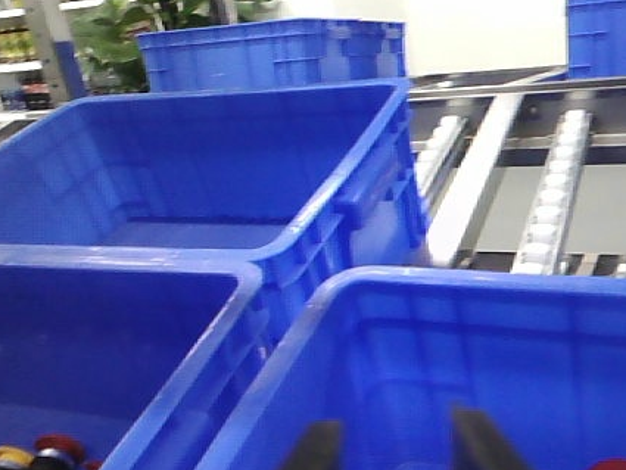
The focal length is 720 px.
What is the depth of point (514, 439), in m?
0.469
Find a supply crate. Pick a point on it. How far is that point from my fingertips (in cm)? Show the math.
Where the fingertips would meet: at (395, 468), depth: about 11.7 cm
Supply crate: at (283, 52), depth: about 148.9 cm
Forward = object depth - fingertip depth = 148.9 - 11.7 = 137.2 cm
Right of the fingertips: about -22.3 cm
Down from the fingertips: about -48.4 cm
Straight-line distance = sqrt(forward^2 + right^2 + down^2) = sqrt(137.2^2 + (-22.3)^2 + (-48.4)^2) = 147.2 cm
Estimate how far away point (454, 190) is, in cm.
79.7
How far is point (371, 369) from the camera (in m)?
0.447
